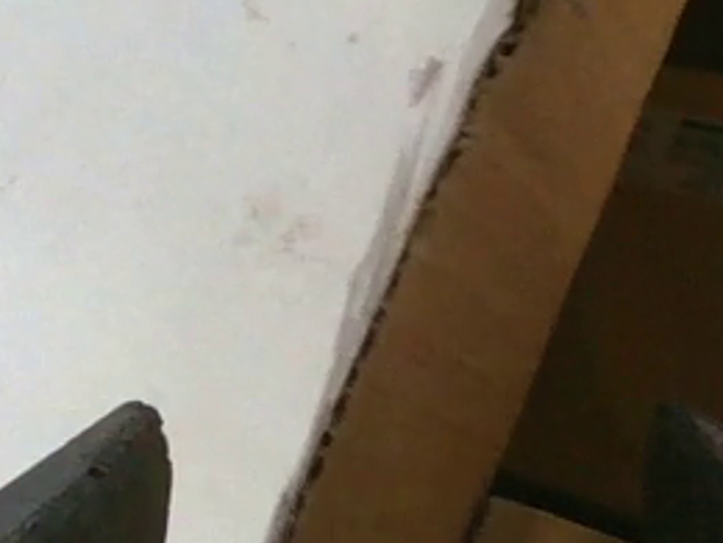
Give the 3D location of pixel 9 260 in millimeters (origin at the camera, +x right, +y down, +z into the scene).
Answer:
(-98, -3, 338)

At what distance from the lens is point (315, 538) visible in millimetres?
110

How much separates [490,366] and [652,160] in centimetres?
19.9

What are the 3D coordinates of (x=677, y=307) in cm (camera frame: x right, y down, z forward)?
(8.2, 0.9, 30.7)

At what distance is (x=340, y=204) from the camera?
0.332 metres

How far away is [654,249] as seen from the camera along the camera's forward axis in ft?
1.021

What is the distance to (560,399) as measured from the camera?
310mm

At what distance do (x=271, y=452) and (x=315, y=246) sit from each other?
0.057m

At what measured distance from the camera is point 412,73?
33.6 cm

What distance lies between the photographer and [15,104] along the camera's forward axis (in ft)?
1.136

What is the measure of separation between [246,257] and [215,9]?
7.3cm

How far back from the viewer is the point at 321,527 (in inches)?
4.33

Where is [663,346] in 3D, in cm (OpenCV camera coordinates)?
(7.8, 1.9, 30.6)

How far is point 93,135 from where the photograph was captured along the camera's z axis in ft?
1.123

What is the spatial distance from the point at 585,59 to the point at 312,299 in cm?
20.7

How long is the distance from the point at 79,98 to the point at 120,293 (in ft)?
0.191

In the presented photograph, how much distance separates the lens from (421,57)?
1.106 feet
